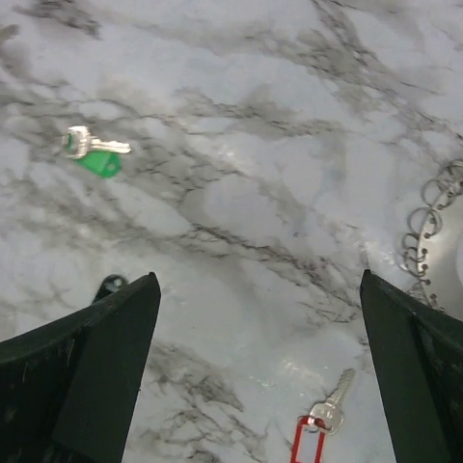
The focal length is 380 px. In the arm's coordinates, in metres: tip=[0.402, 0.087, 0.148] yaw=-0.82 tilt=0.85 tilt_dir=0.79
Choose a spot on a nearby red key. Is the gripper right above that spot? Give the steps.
Nearby red key: at (328, 405)
Where the gripper would land: (274, 256)
Gap right in the picture ≈ 0.039 m
Gap up in the picture ≈ -0.114 m
Picture right, in the arm's axes = (cos(yaw), sin(yaw)) = (cos(-0.82), sin(-0.82)) = (0.682, -0.731)
Picture up, in the arm's axes = (-sin(yaw), cos(yaw)) = (0.731, 0.682)
Move = gap right × picture right + gap up × picture up = 0.039 × (0.682, -0.731) + (-0.114) × (0.731, 0.682) = (-0.057, -0.106) m
New position = tip + move = (0.402, 0.087) + (-0.057, -0.106) = (0.345, -0.019) m
Length of the move = √((-0.057)² + (-0.106)²) = 0.120 m
Lined up (within 0.02 m)? 0.120 ≥ 0.02, so no
